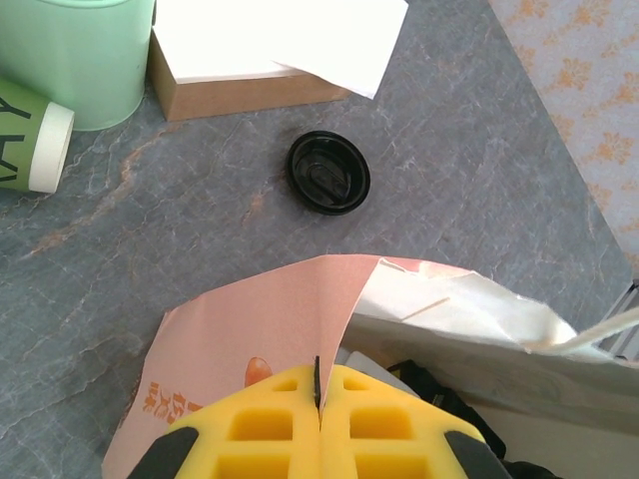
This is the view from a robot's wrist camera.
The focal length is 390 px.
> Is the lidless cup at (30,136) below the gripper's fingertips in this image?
No.
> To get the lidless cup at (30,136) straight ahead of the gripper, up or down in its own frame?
Up.
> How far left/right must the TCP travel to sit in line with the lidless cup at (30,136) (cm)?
18.0 cm left.
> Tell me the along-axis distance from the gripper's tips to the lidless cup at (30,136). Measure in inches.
6.8 in.
